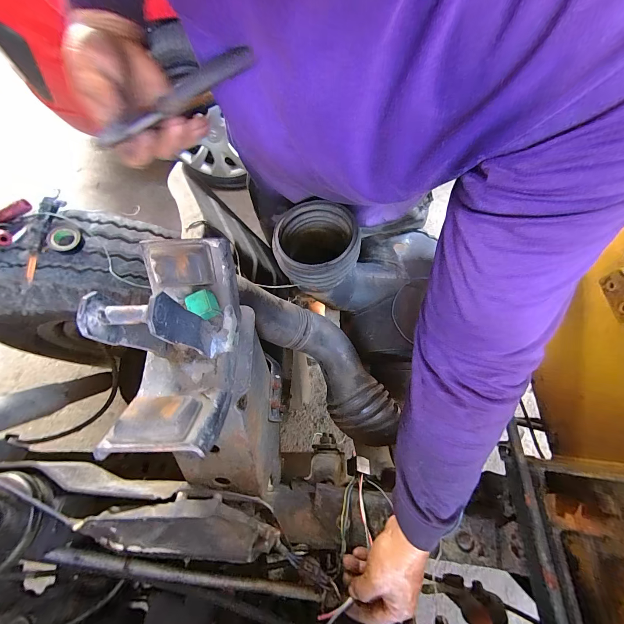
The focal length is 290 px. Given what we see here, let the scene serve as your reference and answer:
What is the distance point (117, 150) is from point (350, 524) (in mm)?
568

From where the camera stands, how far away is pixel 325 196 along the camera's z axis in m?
0.42

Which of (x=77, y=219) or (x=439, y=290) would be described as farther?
(x=77, y=219)

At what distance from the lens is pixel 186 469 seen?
40.4 centimetres

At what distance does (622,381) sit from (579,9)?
1.207ft

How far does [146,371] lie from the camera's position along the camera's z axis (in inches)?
12.40

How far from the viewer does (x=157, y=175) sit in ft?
4.99

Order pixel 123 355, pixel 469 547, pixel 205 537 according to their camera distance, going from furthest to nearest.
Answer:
pixel 123 355, pixel 469 547, pixel 205 537

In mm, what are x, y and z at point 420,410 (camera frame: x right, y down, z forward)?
(118, 107, 319)

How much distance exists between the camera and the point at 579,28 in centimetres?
12.0

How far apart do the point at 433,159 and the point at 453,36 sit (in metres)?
0.07

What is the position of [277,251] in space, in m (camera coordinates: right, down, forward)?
(-0.053, -0.093, 0.449)

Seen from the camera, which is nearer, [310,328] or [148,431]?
[148,431]

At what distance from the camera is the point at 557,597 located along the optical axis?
33.6 cm

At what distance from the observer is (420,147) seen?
0.21 meters

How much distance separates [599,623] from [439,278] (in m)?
0.45

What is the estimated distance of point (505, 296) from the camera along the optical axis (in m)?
0.21

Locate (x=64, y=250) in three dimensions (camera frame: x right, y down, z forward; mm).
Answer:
(-440, -109, 520)

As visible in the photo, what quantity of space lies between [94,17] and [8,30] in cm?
124.3

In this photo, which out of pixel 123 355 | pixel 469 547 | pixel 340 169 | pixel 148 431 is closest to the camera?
pixel 148 431

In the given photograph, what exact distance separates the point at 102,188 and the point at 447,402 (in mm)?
1808

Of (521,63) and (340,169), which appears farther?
(340,169)

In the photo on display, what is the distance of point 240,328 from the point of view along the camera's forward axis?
35.7 centimetres
